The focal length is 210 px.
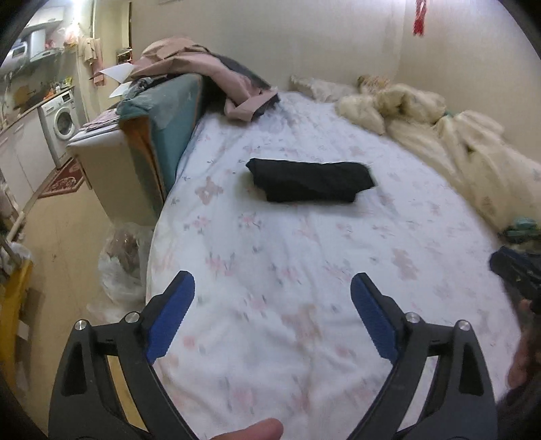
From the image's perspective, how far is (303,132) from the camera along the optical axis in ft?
2.508

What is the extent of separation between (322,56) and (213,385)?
1679 mm

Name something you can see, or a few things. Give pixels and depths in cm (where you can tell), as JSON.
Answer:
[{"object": "black pants", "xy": [309, 180], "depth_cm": 44.0}, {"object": "plastic bag", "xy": [122, 264]}, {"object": "floral bed sheet", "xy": [304, 271], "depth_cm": 32.9}, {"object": "pink garment", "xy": [226, 78], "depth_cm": 67.4}]

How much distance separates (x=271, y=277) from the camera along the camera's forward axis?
317mm

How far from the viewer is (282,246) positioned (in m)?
0.365

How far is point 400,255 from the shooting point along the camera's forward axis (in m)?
0.360

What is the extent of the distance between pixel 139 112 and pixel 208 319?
37.0cm

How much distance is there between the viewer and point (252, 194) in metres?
0.454

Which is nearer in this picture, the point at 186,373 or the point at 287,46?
the point at 186,373

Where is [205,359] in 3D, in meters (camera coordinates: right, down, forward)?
(-0.082, 0.173, 0.204)

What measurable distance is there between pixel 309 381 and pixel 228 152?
1.821 feet

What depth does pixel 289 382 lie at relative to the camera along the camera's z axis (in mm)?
199

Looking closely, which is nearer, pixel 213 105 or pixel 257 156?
pixel 257 156

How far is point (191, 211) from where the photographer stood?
1.274 ft

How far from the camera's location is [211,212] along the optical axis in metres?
0.398

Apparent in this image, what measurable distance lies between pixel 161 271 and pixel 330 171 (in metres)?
0.403

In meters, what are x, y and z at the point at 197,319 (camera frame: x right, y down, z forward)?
(-0.099, 0.135, 0.245)

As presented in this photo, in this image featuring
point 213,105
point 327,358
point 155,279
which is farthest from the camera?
point 213,105
